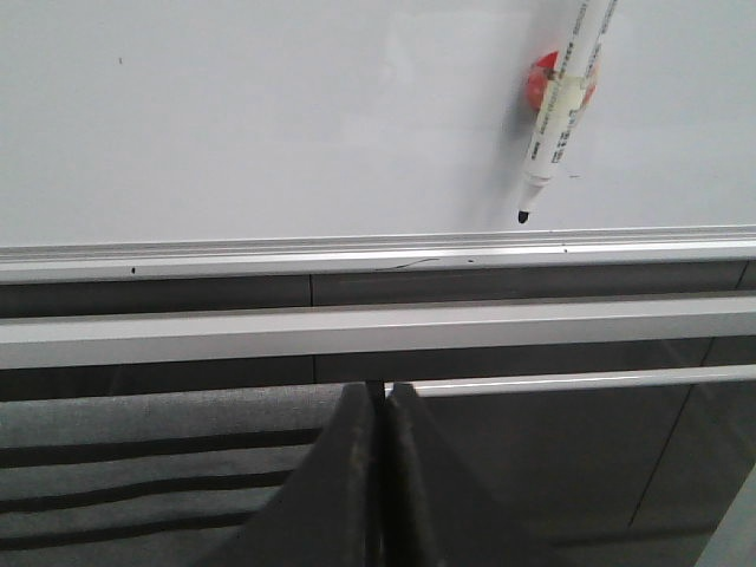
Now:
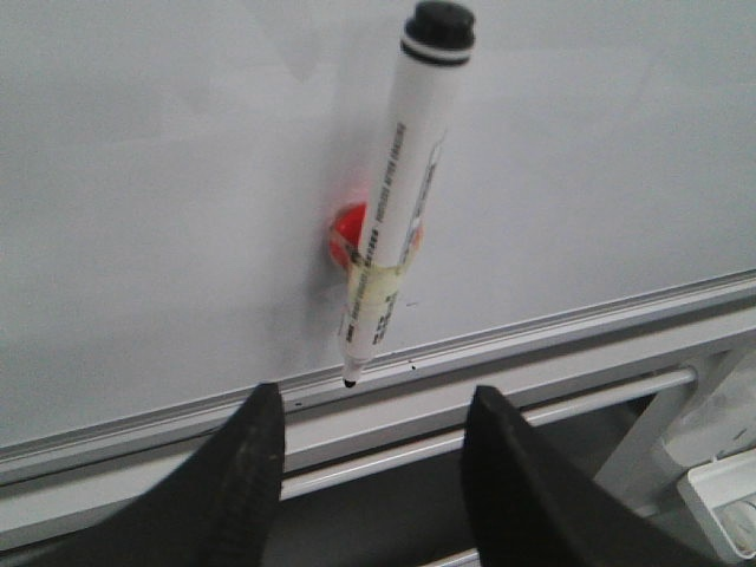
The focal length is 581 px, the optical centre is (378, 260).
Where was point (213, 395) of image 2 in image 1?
[405, 234]
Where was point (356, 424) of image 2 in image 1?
[507, 315]
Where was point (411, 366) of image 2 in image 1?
[564, 249]
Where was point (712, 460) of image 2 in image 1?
out of view
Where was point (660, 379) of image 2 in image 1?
out of view
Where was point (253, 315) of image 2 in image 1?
[455, 150]
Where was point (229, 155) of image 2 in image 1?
out of view
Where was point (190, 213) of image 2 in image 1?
[439, 32]
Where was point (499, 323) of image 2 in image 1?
[647, 221]
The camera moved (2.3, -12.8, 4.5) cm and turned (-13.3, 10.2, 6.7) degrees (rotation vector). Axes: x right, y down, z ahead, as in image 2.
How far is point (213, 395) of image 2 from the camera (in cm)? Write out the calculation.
Same point in image 1: (405, 234)
Lens distortion: small
With the camera's turn undone = (405, 234) rotated by (13.3, -10.2, -6.7) degrees = (288, 97)
Parallax in y = 97 - 395 = -298 px
Pixels from centre = 97 - 260 = -163 px
Depth = (focal length * move down - pixels from centre * move ahead) / parallax = (581 * (-12.8) - (-163) * 4.5) / (-298) = (-7436.8 - (-733.5)) / (-298) = -6703.3 / (-298) = 22.5 cm
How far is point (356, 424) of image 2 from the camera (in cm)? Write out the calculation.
Same point in image 1: (507, 315)
Lens distortion: small
With the camera's turn undone = (507, 315) rotated by (13.3, -10.2, -6.7) degrees = (399, 170)
Parallax in y = 170 - 424 = -254 px
Pixels from centre = 170 - 260 = -90 px
Depth = (focal length * move down - pixels from centre * move ahead) / parallax = (581 * (-12.8) - (-90) * 4.5) / (-254) = (-7436.8 - (-405)) / (-254) = -7031.8 / (-254) = 27.7 cm
